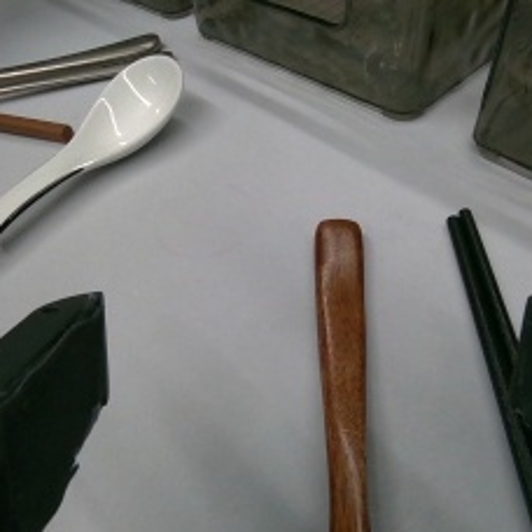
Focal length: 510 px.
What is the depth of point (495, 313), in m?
0.147
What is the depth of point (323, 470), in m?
0.127
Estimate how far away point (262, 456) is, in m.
0.131
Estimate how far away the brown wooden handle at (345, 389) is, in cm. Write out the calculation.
Physical size ~ 1.1 cm
Edges: (324, 390), (366, 389)
Apparent size = sqrt((366 - 324)**2 + (390 - 389)**2) = 42 px
Depth = focal length * physical size / apparent size = 510 * 1.1 / 42 = 13.4 cm
